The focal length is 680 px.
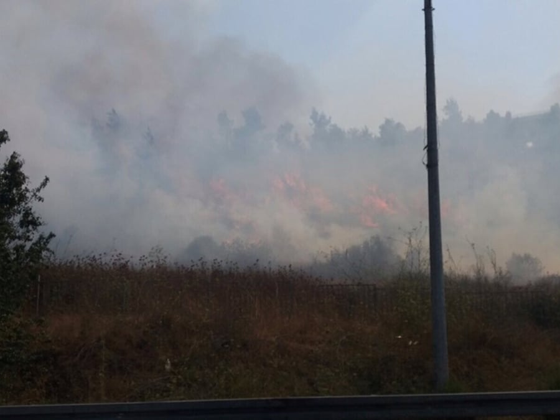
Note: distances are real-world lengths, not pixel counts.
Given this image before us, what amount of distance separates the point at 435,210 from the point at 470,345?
4548 mm

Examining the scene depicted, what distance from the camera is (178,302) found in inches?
686

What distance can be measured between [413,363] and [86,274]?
32.3 ft

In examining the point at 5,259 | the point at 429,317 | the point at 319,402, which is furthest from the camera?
the point at 429,317

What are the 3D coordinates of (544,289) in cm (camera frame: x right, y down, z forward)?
(739, 220, 1912)

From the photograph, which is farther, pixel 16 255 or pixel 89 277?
pixel 89 277

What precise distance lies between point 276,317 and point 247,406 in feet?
29.3

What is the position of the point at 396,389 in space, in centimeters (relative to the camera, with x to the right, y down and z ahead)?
(223, 343, 1306)

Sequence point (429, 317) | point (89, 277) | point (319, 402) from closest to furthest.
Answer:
point (319, 402), point (429, 317), point (89, 277)

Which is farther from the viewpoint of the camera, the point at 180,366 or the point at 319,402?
the point at 180,366

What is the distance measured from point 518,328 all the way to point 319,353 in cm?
518

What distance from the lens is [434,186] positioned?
1208 cm

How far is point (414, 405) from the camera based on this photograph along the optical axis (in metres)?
8.37

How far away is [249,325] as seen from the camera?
16103mm

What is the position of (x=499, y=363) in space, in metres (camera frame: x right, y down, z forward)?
(4.72, 3.30, 14.68)

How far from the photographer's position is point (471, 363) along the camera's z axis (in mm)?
14624

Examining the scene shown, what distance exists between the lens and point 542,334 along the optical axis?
16.7m

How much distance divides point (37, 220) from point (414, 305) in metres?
8.69

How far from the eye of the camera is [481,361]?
1469 cm

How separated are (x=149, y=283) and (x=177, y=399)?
6983 mm

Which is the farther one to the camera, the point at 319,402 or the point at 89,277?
the point at 89,277

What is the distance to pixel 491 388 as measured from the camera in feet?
44.1

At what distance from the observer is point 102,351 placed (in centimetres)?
1448
